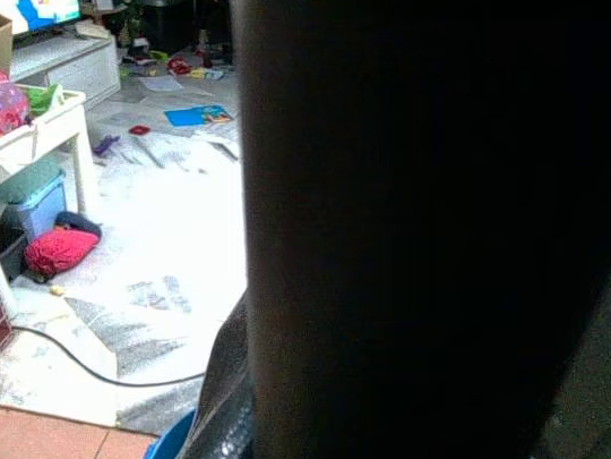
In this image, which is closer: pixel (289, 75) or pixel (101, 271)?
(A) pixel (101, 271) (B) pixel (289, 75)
(B)
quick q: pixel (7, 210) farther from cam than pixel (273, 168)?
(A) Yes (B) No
(A)
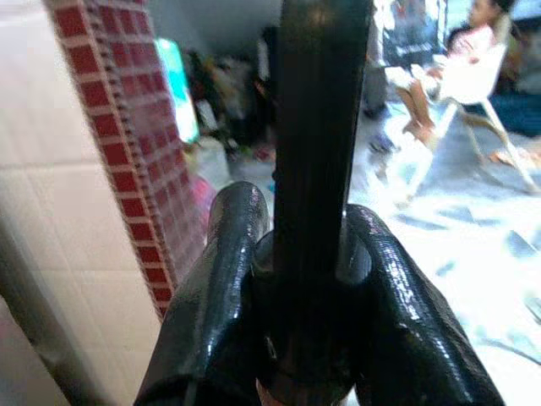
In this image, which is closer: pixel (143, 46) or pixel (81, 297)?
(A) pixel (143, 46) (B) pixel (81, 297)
(A)
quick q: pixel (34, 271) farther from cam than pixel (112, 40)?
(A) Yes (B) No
(A)
